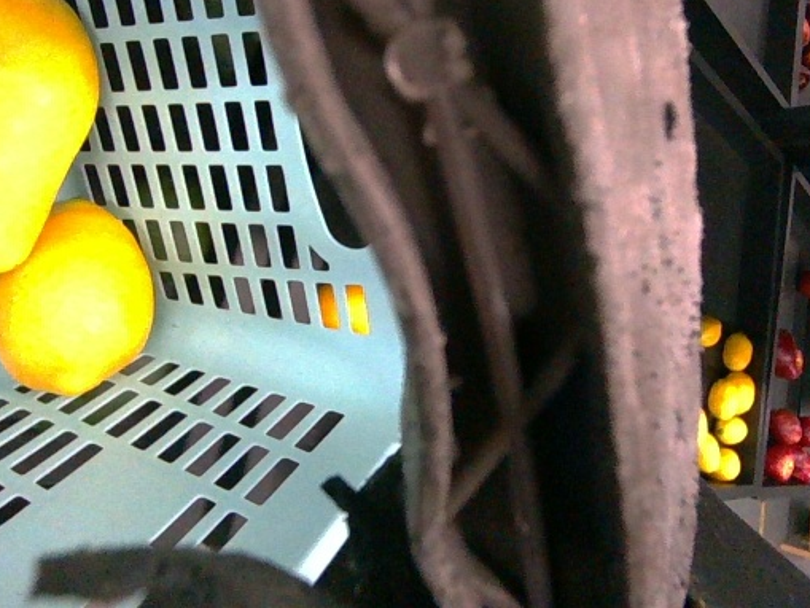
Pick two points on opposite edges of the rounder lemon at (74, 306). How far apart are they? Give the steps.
Real span ≈ 6.0 cm
Opposite edges: (25, 261), (133, 359)
Span in pixels = √((133 − 25)² + (359 − 261)²) = 146 px
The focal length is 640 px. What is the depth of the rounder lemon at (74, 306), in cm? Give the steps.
Depth = focal length × real span / span in pixels = 640 × 6.0 / 146 = 26.3 cm
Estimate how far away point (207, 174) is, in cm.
27.2
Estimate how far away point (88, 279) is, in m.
0.256
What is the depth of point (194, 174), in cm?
27.6
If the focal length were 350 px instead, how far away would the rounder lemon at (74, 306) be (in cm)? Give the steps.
Depth = focal length × real span / span in pixels = 350 × 6.0 / 146 = 14.4 cm
